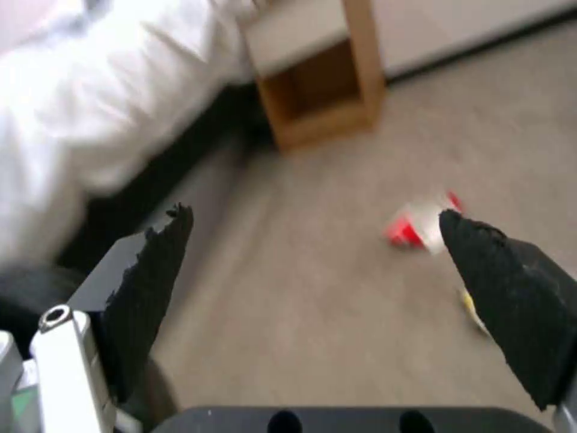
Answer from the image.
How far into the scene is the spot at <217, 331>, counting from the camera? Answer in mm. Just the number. 694
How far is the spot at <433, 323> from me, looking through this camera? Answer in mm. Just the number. 478
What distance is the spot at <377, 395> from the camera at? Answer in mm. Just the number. 441
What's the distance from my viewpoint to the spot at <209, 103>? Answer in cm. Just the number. 100.1
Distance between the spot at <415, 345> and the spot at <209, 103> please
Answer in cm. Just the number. 84.3
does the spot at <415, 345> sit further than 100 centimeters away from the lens no
